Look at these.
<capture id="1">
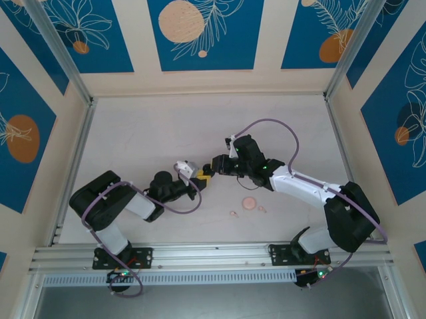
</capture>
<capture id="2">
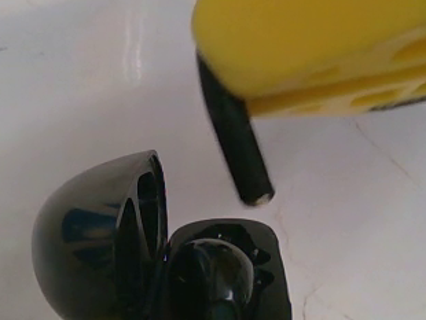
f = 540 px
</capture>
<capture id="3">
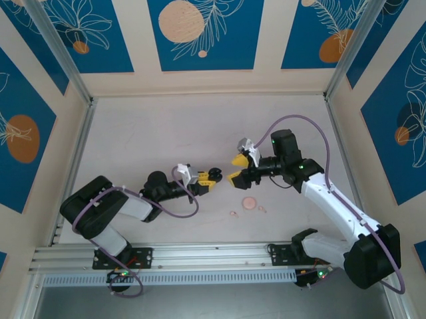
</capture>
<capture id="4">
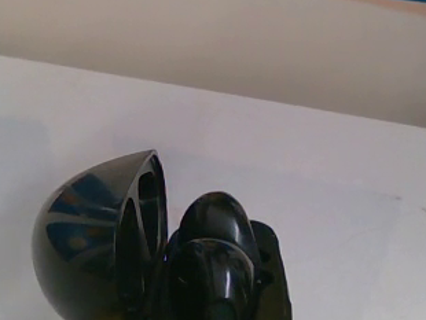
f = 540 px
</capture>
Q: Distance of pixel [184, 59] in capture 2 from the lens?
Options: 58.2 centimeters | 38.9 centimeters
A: 38.9 centimeters
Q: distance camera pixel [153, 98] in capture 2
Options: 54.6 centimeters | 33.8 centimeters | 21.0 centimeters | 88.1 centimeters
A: 33.8 centimeters
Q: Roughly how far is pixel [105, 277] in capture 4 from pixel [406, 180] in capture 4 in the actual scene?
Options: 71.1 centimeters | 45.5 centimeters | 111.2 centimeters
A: 45.5 centimeters
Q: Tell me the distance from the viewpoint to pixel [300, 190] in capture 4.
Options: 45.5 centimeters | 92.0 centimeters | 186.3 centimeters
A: 45.5 centimeters
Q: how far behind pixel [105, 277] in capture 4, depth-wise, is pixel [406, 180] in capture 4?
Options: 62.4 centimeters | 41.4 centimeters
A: 41.4 centimeters
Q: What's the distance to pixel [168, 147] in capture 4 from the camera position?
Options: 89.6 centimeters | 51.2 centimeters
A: 51.2 centimeters
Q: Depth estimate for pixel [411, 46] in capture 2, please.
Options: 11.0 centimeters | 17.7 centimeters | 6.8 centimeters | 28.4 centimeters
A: 6.8 centimeters
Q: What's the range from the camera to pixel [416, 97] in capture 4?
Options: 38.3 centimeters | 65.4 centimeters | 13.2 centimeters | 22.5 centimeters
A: 65.4 centimeters
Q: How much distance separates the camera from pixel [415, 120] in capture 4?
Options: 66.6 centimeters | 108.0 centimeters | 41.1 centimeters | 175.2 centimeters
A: 66.6 centimeters
